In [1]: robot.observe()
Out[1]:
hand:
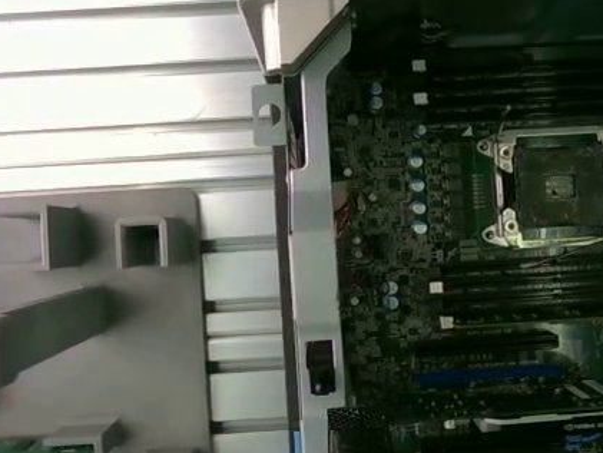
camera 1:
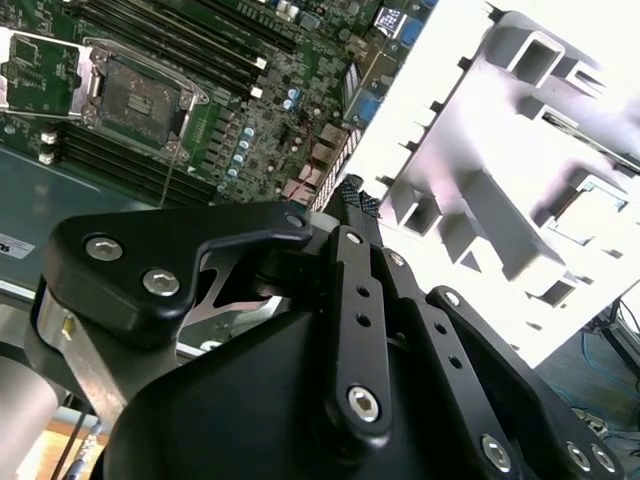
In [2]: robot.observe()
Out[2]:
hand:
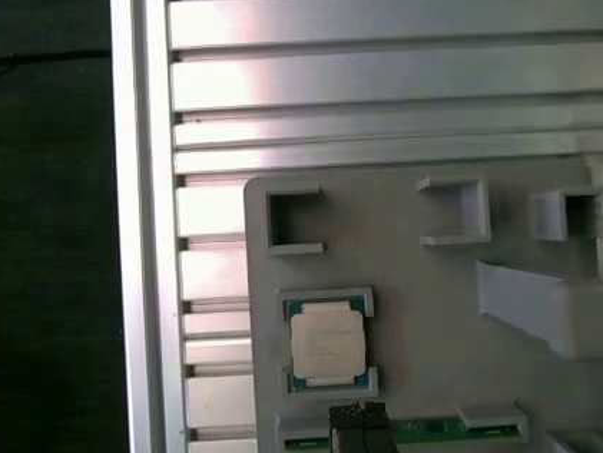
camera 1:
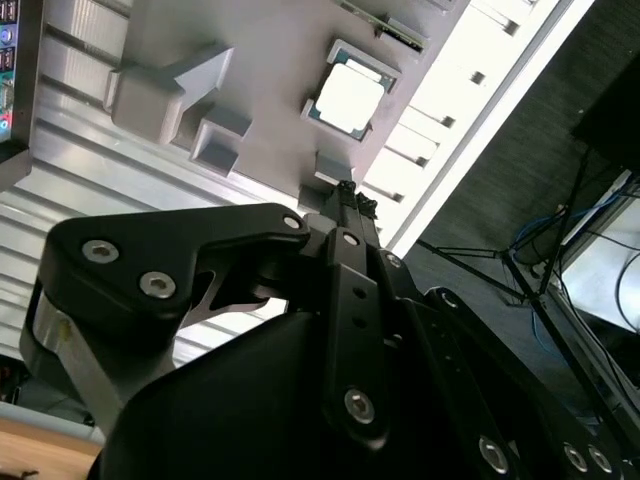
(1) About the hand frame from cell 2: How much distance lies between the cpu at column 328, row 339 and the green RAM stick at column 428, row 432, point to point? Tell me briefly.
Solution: 8.0cm or so.
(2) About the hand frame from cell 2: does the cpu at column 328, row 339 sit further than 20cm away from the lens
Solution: Yes.
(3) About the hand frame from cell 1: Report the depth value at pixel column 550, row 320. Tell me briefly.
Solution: I'd say 35.0cm.
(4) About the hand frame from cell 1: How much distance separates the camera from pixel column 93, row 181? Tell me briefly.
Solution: Approximately 38.1cm.
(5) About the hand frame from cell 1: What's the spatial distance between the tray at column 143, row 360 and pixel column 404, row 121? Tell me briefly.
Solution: approx 22.7cm
